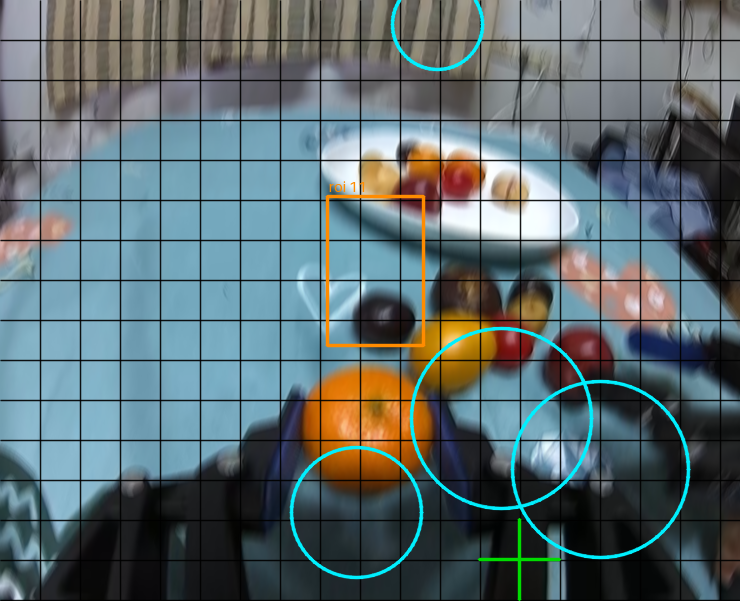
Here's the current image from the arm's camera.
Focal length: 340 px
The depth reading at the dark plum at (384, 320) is 6.5 inches.
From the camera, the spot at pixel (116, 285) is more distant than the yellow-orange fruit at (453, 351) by 1.4 inches.
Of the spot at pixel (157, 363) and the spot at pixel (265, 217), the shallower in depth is the spot at pixel (157, 363).
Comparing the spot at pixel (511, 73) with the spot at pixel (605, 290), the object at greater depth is the spot at pixel (511, 73).
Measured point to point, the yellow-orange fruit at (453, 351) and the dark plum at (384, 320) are 1.5 inches apart.
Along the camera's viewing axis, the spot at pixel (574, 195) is 15.4 inches out.
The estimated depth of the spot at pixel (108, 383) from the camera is 5.2 inches.
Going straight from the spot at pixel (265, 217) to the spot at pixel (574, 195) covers 15.6 inches.
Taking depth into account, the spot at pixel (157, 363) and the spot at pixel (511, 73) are 51.2 inches apart.
